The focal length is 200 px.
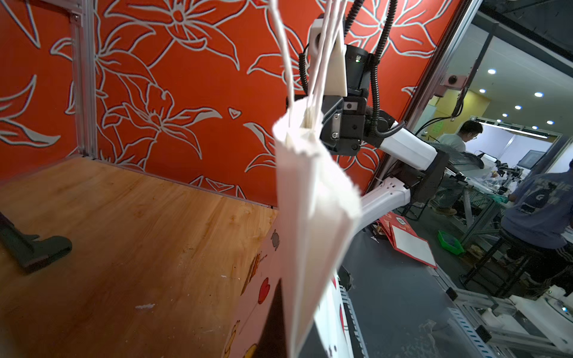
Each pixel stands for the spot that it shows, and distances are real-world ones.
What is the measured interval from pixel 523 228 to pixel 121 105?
2.959 meters

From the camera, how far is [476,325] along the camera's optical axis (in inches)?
21.72

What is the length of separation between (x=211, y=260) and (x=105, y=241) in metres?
0.216

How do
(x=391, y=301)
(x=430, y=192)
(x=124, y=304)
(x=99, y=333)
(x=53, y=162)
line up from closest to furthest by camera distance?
(x=99, y=333) < (x=124, y=304) < (x=430, y=192) < (x=391, y=301) < (x=53, y=162)

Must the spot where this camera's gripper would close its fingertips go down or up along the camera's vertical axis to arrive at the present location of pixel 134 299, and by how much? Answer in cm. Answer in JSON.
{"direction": "down", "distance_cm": 15.4}

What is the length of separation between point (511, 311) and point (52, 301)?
111.7 centimetres

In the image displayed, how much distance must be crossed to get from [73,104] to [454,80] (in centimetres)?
115.6

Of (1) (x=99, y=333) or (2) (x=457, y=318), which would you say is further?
(2) (x=457, y=318)

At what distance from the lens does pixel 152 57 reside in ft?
1.993

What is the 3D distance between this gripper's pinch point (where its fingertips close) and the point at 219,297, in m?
0.377

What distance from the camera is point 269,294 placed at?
4.26 inches

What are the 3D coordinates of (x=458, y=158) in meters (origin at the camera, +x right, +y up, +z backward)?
(0.562, 0.046, -0.670)

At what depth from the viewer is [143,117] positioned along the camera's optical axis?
2.203 ft

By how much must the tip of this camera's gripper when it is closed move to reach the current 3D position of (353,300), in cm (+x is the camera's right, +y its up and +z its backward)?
(15.7, -24.3, -40.0)

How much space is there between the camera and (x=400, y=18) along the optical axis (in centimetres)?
58.6

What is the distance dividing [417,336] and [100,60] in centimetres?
110.9

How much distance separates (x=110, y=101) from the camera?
0.648m

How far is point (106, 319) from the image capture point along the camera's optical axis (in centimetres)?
31.0

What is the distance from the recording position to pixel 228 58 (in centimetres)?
61.3

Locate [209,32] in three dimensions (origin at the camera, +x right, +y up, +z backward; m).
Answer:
(-0.236, 0.385, -0.587)

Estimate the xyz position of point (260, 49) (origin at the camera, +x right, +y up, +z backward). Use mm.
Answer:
(-90, 350, -606)

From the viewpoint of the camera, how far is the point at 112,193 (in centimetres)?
53.6

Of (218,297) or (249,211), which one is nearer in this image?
(218,297)

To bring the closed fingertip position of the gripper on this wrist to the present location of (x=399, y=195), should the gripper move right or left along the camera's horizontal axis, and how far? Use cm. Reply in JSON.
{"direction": "right", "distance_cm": 26.0}

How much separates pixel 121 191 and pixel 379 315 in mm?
738

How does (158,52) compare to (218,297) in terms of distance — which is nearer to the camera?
(218,297)

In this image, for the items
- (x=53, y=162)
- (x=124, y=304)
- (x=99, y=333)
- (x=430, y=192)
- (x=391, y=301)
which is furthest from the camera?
(x=53, y=162)
